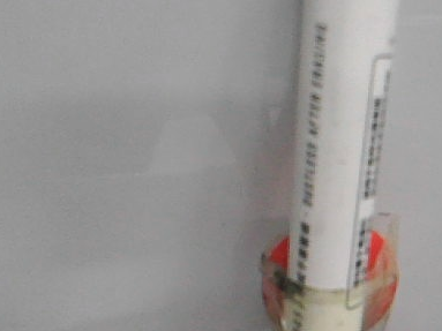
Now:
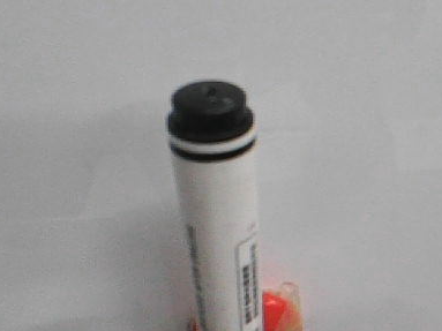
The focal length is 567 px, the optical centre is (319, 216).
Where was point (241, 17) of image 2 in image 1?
out of view
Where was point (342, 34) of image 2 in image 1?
out of view
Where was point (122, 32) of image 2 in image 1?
out of view
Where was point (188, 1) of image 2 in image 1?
out of view
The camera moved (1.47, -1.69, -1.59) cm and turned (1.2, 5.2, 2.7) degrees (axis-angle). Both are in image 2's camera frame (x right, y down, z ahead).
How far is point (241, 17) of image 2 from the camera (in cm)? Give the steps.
Match in image 1: out of view, so can't triangulate
Depth ≈ 10.7 cm
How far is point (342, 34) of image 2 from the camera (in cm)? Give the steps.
Match in image 1: out of view, so can't triangulate
Depth ≈ 11.2 cm
